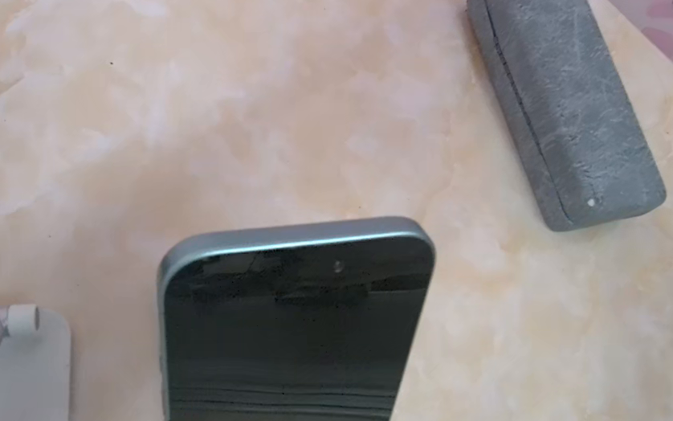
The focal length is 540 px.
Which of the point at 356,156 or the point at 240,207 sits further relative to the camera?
the point at 356,156

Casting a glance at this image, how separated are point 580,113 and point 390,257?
9.27 inches

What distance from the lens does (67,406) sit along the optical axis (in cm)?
21.5

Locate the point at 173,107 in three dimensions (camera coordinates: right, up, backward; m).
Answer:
(-0.089, 0.051, -0.288)

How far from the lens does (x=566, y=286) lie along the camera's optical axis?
31.7 cm

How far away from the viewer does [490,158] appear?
1.105 ft

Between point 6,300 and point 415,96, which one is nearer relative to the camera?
point 6,300

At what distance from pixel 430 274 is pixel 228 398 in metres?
0.062

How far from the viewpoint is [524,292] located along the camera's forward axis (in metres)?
0.307

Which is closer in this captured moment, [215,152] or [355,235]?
[355,235]

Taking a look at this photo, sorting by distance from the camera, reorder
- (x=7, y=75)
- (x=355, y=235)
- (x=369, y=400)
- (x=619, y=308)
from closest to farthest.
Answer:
(x=355, y=235) → (x=369, y=400) → (x=7, y=75) → (x=619, y=308)

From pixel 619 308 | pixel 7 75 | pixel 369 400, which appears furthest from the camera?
pixel 619 308

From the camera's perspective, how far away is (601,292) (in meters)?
0.323

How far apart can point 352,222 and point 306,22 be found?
236 millimetres

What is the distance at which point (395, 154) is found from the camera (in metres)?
0.318

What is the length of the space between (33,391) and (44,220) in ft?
0.242

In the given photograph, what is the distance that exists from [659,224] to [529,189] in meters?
0.092

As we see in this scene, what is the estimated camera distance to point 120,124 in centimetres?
27.6

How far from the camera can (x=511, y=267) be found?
0.311 metres

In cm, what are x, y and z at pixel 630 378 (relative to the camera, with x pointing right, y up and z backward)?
(16.2, -8.8, -30.6)

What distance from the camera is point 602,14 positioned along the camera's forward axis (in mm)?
419

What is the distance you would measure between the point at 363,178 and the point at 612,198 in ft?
0.450

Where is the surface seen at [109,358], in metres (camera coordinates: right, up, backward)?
(-0.102, -0.062, -0.231)
